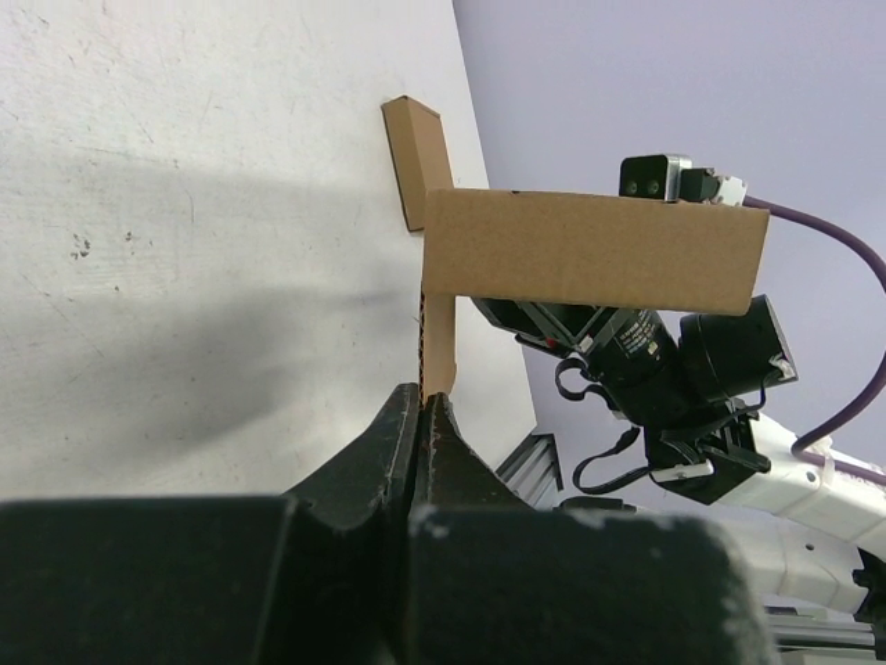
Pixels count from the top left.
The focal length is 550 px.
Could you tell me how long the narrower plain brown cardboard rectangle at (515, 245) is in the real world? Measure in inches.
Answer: It's 3in long.
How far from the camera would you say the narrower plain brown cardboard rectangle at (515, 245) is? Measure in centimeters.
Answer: Its depth is about 13cm.
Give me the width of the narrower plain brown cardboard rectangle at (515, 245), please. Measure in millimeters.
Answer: It measures about 25mm.
